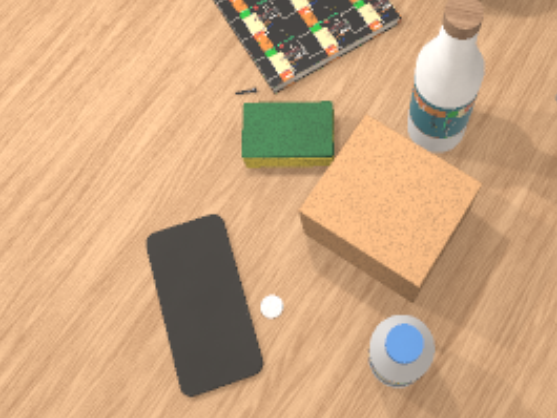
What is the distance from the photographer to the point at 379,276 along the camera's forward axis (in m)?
0.71

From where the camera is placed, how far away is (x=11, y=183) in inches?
31.76

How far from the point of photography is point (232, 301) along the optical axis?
74.3 cm

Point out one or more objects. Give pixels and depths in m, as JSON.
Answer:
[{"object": "phone", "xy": [202, 305], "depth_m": 0.745}, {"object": "bottle", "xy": [448, 78], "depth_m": 0.621}]

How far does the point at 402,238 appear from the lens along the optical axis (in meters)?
0.66

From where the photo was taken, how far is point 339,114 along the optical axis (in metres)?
0.79

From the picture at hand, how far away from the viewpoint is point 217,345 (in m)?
0.73
